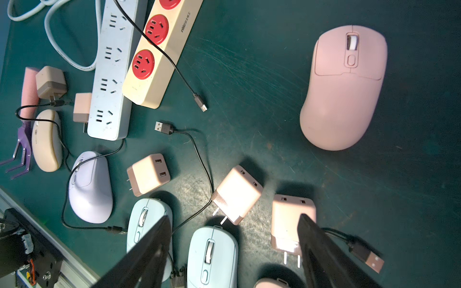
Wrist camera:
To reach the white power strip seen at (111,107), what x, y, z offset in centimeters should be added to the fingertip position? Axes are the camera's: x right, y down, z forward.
(-17.5, -8.9, 13.6)
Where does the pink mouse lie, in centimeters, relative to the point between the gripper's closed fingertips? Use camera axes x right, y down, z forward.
(9.8, -11.3, 4.5)
